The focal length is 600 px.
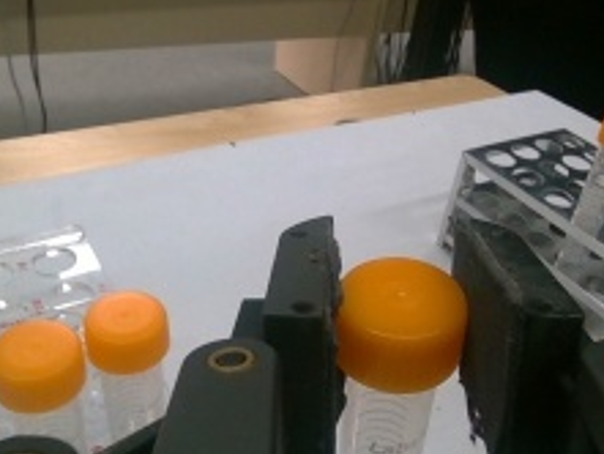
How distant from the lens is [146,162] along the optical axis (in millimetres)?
453

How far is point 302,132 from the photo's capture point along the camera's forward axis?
52.5 cm

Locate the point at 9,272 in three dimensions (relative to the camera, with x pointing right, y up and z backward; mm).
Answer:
(-115, -18, -238)

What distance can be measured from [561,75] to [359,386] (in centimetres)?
143.9

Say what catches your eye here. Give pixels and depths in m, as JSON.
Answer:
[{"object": "orange-capped tube", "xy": [397, 343], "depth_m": 0.091}]

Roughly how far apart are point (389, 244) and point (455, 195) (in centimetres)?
5.5

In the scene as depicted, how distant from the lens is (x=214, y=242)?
384mm

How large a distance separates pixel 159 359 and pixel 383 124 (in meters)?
0.44

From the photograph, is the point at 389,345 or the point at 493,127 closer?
the point at 389,345

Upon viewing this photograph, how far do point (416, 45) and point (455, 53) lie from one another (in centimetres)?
10.8

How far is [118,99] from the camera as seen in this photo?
6.733 ft

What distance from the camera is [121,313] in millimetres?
154

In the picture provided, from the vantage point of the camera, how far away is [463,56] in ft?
5.43

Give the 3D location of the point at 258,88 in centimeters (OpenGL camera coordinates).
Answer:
(-16.0, 51.5, -227.1)

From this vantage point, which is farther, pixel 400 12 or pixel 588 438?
pixel 400 12

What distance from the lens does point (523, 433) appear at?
3.10 inches

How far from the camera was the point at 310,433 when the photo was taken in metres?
0.08

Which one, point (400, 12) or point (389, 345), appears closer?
point (389, 345)
